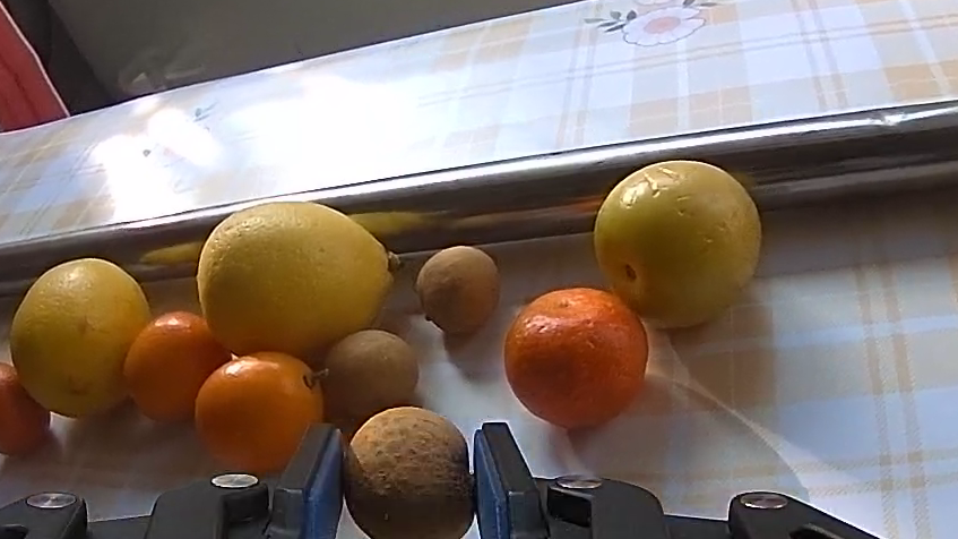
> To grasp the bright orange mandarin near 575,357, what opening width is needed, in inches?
From the image, the width of the bright orange mandarin near 575,357 is estimated at 1.5 inches.
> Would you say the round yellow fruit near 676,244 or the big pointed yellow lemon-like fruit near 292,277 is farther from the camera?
Comparing the big pointed yellow lemon-like fruit near 292,277 and the round yellow fruit near 676,244, the more distant object is the big pointed yellow lemon-like fruit.
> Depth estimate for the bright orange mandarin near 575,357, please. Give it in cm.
The bright orange mandarin near 575,357 has a depth from the camera of 21.1 centimetres.
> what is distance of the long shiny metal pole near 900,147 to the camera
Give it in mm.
From the lens, the long shiny metal pole near 900,147 is about 226 millimetres away.
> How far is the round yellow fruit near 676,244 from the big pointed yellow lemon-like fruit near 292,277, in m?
In the real scene, the round yellow fruit near 676,244 and the big pointed yellow lemon-like fruit near 292,277 are separated by 0.114 metres, point to point.
